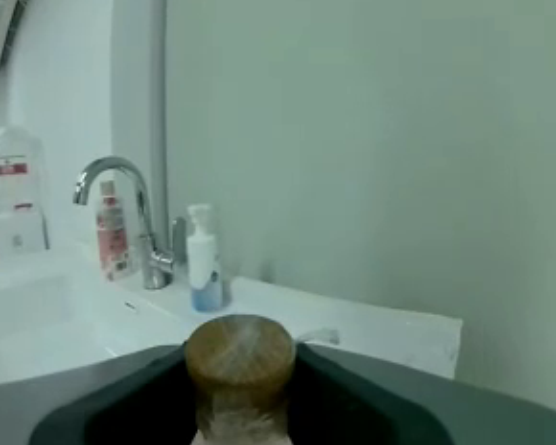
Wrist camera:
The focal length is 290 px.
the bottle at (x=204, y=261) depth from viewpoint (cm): 42
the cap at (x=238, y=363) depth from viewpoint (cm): 9
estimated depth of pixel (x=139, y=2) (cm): 66
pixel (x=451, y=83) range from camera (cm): 38
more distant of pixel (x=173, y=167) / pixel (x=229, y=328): pixel (x=173, y=167)
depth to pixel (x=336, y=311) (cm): 38
